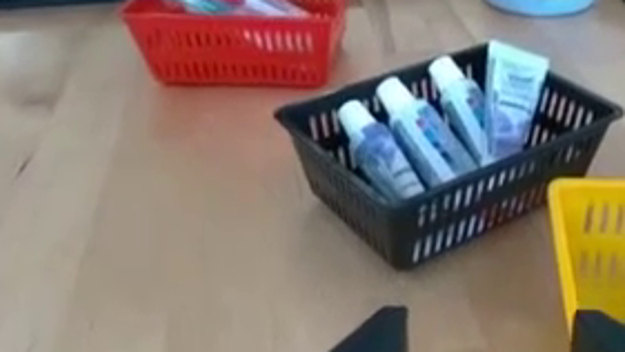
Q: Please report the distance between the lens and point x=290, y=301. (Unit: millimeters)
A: 345 millimeters
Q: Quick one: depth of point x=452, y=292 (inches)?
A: 13.3 inches
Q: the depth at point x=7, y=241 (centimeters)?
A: 40.8 centimeters
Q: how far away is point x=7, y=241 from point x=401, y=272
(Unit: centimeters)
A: 21.0 centimeters
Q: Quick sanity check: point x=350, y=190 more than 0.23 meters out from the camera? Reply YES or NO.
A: YES
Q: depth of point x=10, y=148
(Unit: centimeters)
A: 49.2 centimeters
